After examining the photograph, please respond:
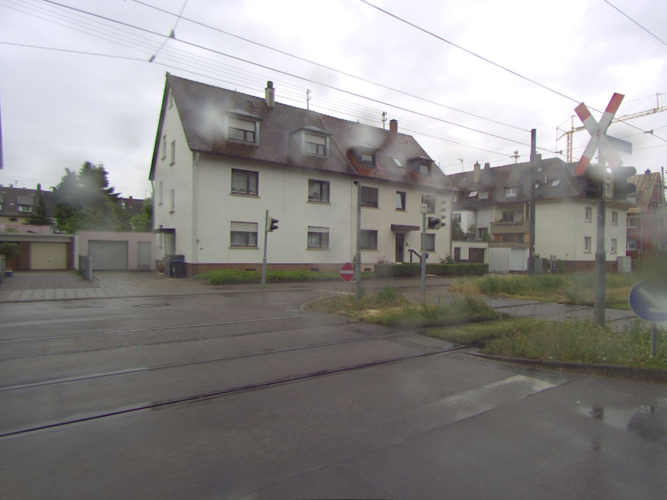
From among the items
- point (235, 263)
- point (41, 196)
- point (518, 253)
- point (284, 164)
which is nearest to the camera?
point (235, 263)

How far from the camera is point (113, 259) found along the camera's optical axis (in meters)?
27.7

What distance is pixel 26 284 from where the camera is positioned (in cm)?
1550

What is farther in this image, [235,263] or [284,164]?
[284,164]

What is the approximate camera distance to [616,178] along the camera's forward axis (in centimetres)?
637

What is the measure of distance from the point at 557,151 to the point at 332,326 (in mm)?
7884

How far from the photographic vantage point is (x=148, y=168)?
29.1 meters

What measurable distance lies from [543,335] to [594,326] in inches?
32.4

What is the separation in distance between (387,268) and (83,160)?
193ft

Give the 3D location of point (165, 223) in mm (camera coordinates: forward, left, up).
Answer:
(25572, 10254, 1579)

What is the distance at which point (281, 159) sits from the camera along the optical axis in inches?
927

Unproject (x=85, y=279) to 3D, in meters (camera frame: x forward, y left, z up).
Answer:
(17.75, 10.42, -1.19)

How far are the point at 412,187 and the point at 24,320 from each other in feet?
83.2

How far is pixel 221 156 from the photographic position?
22.1 m

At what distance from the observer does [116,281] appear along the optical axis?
1708 cm

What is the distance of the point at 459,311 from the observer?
9.52m

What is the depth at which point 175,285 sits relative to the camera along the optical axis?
16635 mm

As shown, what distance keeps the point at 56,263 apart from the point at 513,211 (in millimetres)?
41843

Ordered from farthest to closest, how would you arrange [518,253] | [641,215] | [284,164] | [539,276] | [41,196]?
[41,196] → [641,215] → [518,253] → [284,164] → [539,276]

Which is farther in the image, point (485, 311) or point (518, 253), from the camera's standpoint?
point (518, 253)

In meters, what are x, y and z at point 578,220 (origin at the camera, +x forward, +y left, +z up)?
(37.64, -23.07, 2.69)

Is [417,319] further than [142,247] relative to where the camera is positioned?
No

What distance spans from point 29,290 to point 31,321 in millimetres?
7227
